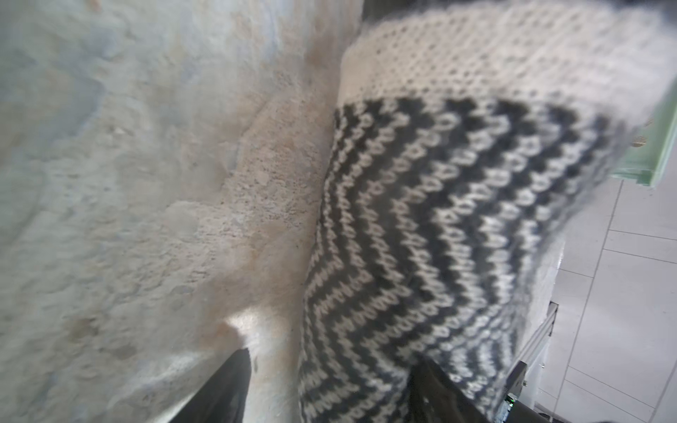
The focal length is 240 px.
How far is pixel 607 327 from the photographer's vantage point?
491 mm

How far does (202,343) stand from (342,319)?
53 mm

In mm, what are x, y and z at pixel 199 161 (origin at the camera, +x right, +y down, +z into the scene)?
(-42, -17, 76)

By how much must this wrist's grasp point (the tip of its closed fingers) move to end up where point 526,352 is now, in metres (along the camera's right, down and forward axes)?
(0.358, 0.179, 0.336)

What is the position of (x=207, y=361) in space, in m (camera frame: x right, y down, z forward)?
(-0.047, 0.051, 0.090)

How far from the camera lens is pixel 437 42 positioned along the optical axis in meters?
0.055

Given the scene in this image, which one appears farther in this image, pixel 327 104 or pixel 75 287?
pixel 327 104

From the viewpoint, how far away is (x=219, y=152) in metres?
0.079

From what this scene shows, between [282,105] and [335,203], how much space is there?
40mm

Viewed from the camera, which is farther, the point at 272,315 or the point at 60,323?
the point at 272,315

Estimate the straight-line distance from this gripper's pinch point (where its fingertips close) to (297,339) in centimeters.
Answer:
2.4

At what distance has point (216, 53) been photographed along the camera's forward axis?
0.238 feet

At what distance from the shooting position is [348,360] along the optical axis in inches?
3.26

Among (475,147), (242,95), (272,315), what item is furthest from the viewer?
(272,315)

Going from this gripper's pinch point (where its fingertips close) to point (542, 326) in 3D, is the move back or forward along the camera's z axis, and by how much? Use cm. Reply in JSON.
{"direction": "forward", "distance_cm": 40.1}

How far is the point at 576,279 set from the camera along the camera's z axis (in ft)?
1.691

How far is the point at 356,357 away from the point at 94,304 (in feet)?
0.266

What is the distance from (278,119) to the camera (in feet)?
0.288

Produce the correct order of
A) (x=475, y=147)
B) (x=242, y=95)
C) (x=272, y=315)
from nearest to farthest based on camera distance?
(x=475, y=147), (x=242, y=95), (x=272, y=315)

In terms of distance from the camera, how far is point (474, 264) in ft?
0.209

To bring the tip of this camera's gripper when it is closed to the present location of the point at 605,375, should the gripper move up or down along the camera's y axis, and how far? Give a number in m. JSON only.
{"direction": "down", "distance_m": 0.267}

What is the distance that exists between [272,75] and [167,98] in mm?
34

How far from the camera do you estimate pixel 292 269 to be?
10.4 centimetres

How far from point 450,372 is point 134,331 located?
10.2 centimetres

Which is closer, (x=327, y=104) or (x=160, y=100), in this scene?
(x=160, y=100)

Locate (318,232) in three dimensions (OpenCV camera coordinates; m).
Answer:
(-0.005, 0.005, 0.093)
